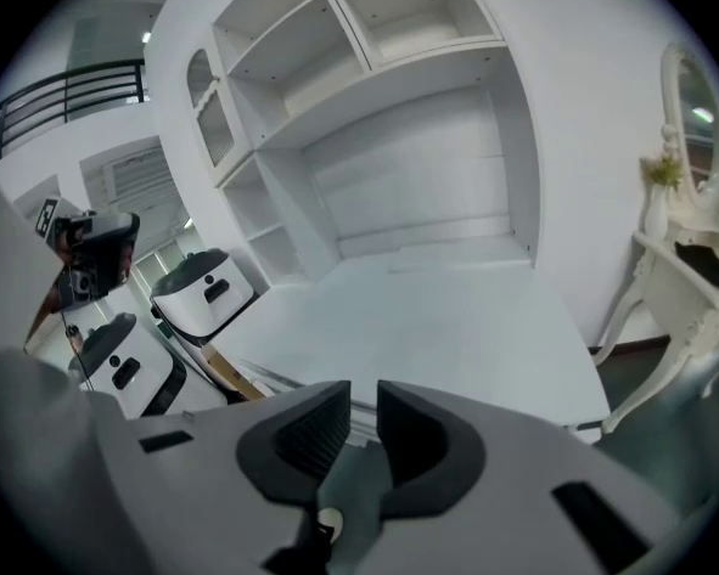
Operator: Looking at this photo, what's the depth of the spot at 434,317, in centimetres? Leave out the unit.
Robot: 35.0
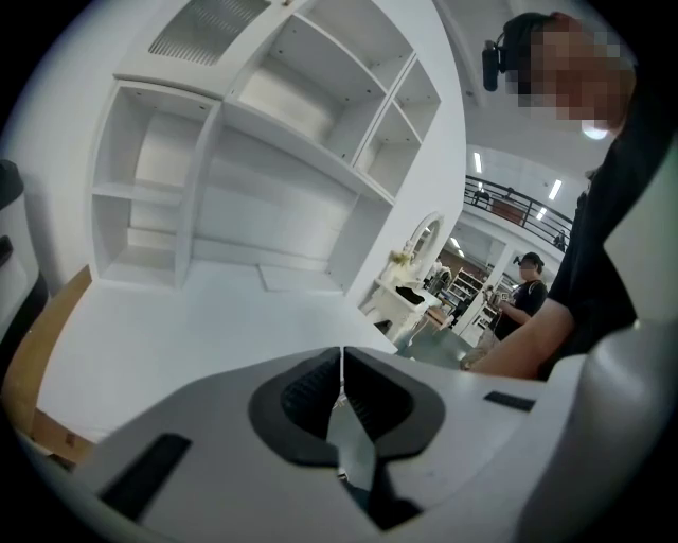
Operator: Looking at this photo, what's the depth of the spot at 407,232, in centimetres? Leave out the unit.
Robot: 131.3
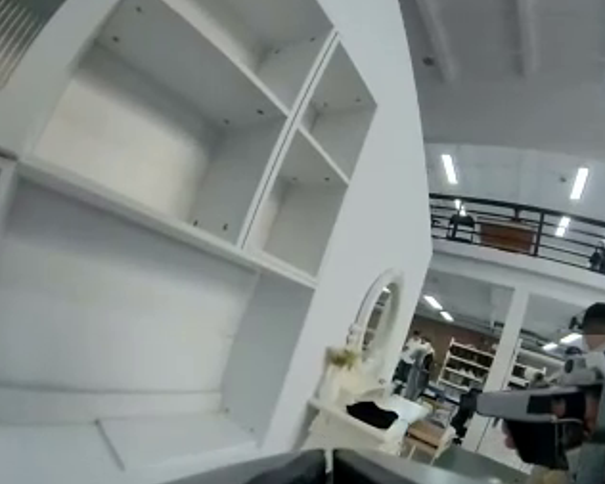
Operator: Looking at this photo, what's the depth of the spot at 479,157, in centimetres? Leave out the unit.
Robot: 488.2
